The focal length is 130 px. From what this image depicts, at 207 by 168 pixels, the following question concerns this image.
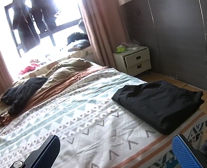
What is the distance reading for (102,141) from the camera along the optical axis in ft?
1.66

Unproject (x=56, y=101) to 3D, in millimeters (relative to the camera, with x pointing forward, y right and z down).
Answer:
(1037, -377, 135)

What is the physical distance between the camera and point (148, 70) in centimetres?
198.1

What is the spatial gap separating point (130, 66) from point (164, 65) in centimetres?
45.5

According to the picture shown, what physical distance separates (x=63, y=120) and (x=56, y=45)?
2277 millimetres

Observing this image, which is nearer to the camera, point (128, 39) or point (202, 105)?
point (202, 105)

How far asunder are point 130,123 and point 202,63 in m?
1.10

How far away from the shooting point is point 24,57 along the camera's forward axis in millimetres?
2416

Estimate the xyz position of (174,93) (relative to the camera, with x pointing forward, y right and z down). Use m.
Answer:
(0.548, 0.321, 0.036)

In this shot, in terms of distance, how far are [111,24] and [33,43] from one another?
133.0 cm

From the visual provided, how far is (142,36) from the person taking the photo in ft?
6.05

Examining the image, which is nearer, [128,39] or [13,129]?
[13,129]

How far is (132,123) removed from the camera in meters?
0.55

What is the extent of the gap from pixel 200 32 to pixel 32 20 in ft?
8.01

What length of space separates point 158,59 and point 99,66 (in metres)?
0.84

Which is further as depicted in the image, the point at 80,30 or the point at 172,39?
the point at 80,30

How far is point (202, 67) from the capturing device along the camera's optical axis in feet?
3.62

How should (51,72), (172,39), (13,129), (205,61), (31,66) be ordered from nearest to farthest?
1. (13,129)
2. (205,61)
3. (172,39)
4. (51,72)
5. (31,66)

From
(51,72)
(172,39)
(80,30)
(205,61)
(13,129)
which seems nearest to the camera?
(13,129)

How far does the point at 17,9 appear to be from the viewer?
1.69 meters

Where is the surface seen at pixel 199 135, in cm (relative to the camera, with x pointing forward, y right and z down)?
(48.2, 45.3, 23.7)

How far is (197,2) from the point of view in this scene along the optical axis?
84.8cm

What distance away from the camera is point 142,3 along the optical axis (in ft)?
5.06
